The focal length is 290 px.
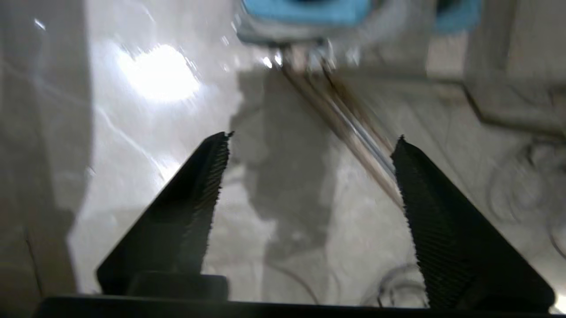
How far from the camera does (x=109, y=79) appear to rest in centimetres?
34.1

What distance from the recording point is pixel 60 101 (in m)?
0.335

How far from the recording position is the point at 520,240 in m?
0.551

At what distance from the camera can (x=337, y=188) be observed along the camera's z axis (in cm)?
47.0

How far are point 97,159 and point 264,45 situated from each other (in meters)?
0.265

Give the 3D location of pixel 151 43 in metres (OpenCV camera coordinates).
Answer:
(-0.167, -0.141, 0.341)

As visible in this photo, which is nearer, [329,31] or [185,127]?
[329,31]

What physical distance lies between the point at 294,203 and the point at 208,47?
0.861ft

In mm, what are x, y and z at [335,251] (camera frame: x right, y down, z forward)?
(85, 165, 507)

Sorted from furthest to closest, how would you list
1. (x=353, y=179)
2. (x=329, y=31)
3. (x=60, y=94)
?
1. (x=353, y=179)
2. (x=60, y=94)
3. (x=329, y=31)

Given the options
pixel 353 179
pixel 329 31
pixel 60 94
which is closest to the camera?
pixel 329 31

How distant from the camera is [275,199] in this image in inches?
17.70

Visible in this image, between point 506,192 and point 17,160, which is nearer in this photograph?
point 17,160

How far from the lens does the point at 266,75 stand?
38.6cm

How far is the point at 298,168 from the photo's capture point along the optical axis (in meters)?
0.441

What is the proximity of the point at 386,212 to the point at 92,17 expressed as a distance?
51.4cm

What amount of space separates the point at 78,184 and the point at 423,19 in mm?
426

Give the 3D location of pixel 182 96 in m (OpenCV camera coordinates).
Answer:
(-0.137, -0.082, 0.367)

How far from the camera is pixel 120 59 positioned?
33.8cm

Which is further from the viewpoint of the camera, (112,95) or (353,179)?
(353,179)

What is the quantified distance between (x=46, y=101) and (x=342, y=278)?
51.9cm

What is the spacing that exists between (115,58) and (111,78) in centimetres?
2.4

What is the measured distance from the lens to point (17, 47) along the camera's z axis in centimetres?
31.1
